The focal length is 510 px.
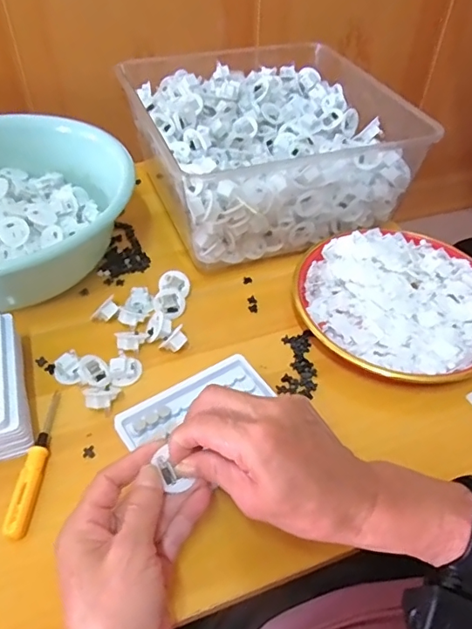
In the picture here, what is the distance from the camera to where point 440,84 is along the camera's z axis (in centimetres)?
112.6

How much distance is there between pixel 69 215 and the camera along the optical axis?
0.582 meters

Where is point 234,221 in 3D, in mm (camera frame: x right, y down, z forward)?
(-2, -96, 522)

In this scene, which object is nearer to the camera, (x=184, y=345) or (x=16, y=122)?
(x=184, y=345)

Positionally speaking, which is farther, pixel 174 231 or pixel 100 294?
pixel 174 231

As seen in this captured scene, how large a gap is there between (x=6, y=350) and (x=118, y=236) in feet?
0.714

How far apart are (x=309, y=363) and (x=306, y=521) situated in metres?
0.205

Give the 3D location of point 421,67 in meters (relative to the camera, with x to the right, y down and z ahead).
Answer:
(0.388, -0.515, 1.054)

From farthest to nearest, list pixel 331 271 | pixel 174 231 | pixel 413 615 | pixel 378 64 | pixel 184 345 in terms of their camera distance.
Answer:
1. pixel 378 64
2. pixel 174 231
3. pixel 331 271
4. pixel 184 345
5. pixel 413 615

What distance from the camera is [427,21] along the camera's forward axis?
0.977 meters

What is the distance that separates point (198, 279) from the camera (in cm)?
57.2

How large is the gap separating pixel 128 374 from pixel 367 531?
25.4 cm

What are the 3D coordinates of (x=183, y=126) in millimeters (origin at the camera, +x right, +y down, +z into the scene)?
(-58, -211, 567)

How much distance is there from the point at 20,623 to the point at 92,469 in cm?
11.3

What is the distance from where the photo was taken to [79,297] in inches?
21.22

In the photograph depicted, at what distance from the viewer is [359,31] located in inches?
37.51

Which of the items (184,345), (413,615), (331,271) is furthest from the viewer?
(331,271)

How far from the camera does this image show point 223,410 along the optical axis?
324 mm

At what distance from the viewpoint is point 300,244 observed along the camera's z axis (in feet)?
1.919

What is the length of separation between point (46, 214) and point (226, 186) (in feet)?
0.696

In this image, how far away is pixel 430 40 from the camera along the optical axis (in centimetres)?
101.6

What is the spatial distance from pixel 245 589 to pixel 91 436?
176 millimetres

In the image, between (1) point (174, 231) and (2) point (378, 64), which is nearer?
(1) point (174, 231)
